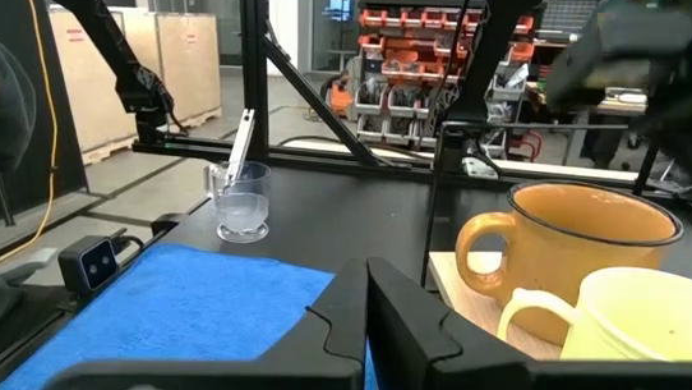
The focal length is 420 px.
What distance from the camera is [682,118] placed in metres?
0.20

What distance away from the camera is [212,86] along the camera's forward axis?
365.4 centimetres

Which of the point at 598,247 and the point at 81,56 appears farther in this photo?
the point at 81,56

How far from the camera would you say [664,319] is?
0.23 m

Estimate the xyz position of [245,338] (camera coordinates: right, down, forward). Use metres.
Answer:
(-0.090, 0.127, 0.357)

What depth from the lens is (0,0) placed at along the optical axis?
188.5cm

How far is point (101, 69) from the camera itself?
8.672ft

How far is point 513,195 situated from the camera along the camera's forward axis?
1.108ft

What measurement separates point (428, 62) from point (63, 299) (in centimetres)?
209.9

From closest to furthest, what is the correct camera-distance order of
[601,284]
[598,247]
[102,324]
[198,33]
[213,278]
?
[601,284] < [598,247] < [102,324] < [213,278] < [198,33]

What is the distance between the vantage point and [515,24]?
0.53 m

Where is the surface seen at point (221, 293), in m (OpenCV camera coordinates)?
(-0.129, 0.101, 0.413)

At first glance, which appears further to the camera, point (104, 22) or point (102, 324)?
point (104, 22)

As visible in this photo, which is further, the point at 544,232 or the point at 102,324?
the point at 102,324

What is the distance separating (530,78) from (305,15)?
2776 mm

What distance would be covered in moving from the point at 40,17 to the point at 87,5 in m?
1.97

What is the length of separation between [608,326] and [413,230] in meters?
0.36

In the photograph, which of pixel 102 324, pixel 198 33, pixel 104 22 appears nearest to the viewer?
pixel 102 324

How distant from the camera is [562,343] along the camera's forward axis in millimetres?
308

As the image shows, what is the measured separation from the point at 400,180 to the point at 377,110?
1533 millimetres

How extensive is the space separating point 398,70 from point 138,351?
2037mm

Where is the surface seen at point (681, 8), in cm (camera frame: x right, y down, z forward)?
(16.6, -9.2, 21.3)

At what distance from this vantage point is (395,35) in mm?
2148
